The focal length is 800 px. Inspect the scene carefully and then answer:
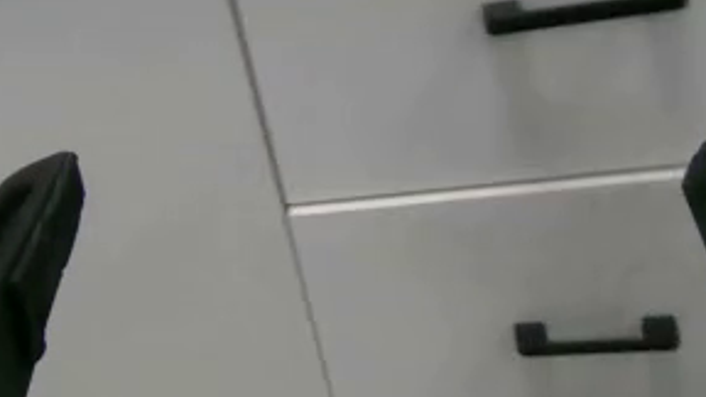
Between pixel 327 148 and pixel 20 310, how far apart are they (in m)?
0.395

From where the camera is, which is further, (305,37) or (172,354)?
(172,354)

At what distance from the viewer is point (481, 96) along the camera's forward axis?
0.466m

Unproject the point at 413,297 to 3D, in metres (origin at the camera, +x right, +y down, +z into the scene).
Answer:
(0.040, 0.067, 0.534)

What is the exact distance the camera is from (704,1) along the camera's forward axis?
1.408 feet

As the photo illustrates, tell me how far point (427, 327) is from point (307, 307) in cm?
8.2

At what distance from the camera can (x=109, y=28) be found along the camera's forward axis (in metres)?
0.466

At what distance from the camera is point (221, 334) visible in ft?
1.871

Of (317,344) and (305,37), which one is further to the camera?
(317,344)

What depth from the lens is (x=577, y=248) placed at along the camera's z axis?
0.502 meters

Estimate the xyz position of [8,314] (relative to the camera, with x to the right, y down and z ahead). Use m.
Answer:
(-0.042, 0.014, 0.098)

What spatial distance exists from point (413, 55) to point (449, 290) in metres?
0.159

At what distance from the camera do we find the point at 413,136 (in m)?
0.482

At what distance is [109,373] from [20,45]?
25.6cm

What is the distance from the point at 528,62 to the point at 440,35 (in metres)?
0.051

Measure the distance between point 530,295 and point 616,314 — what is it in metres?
0.057

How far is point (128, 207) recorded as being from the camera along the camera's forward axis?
0.525 m

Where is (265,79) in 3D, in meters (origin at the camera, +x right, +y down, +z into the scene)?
(-0.050, -0.068, 0.472)

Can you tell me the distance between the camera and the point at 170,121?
0.492 metres

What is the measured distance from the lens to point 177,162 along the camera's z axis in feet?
1.660

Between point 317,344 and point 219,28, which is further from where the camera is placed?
point 317,344
